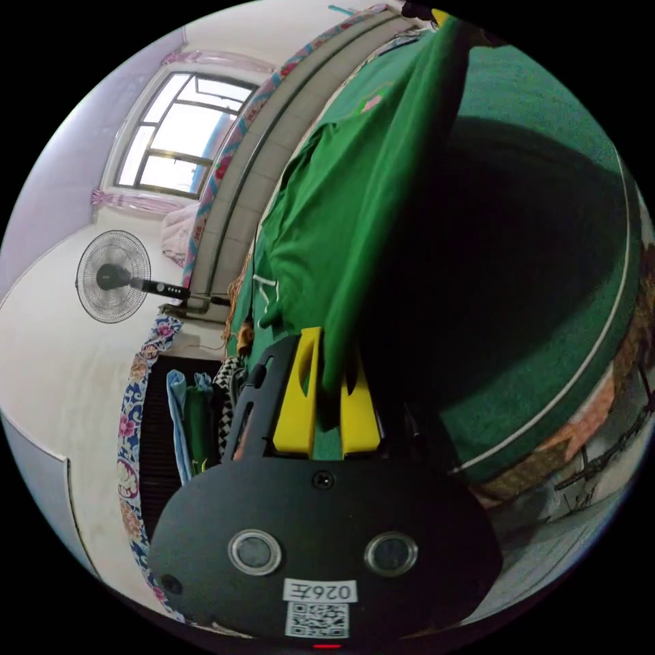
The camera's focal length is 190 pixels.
<question>What's the 3D distance point (284, 431) to point (385, 443)? Answer in a sentence.</question>
<answer>That's roughly 1.5 in.</answer>
<question>What's the depth of point (417, 475) in this frame? Answer in a sentence.</question>
<answer>I'd estimate 1.8 in.</answer>
<question>How far is point (286, 442) to point (417, 475)? Tell me briefly.</question>
<answer>Somewhere around 1.8 in.</answer>
<question>Report the depth value at point (353, 400). Tell me briefly.</question>
<answer>3.1 in from the camera.</answer>
